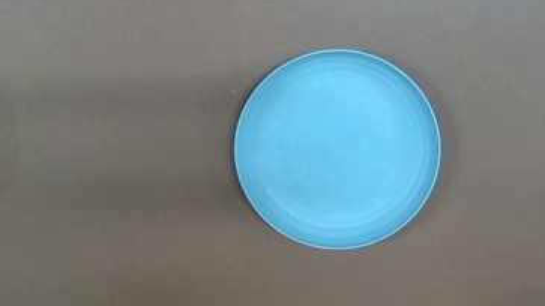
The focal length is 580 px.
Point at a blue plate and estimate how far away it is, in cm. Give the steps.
Position in the image: (338, 137)
Edge pixels: (234, 149), (440, 149)
Span in pixels = 440 - 234 = 206 px
Physical span: about 20.1 cm
Distance from the camera = focal length * physical span / span in pixels = 580 * 20.1 / 206 = 56.6 cm
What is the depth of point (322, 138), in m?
0.58
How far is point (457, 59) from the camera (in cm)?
55.8
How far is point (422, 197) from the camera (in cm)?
57.4
